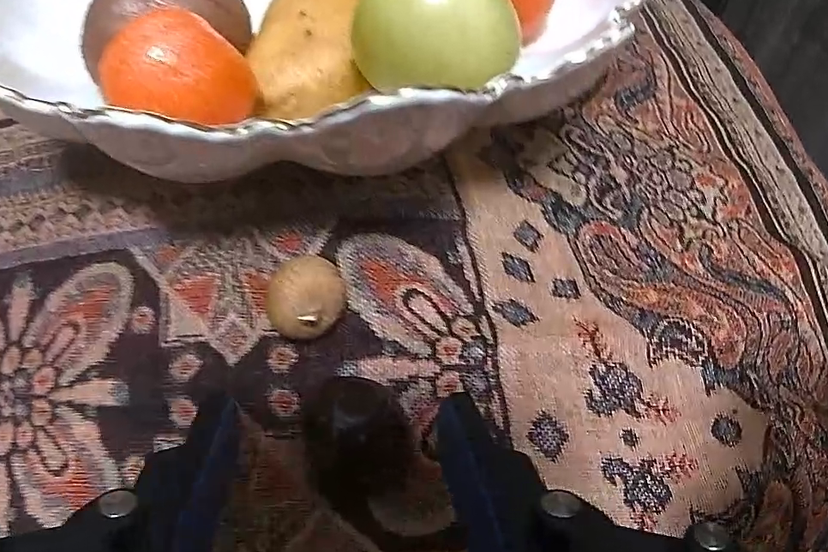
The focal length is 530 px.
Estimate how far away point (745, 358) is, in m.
0.130
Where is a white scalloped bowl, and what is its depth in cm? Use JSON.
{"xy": [207, 151], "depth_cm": 11.8}
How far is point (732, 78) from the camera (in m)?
0.199
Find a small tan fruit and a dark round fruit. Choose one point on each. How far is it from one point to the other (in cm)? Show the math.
Small tan fruit: at (306, 299), depth ≈ 13.6 cm
Dark round fruit: at (357, 443), depth ≈ 11.6 cm
Gap in the image plane ≈ 3.4 cm
Depth gap = 13.6 - 11.6 = 2.0 cm
Distance = √(gap in the image plane² + depth gap²) = √(3.4² + 2.0²) = 3.9 cm
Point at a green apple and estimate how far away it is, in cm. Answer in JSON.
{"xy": [434, 23], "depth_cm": 12.1}
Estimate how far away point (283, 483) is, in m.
0.128
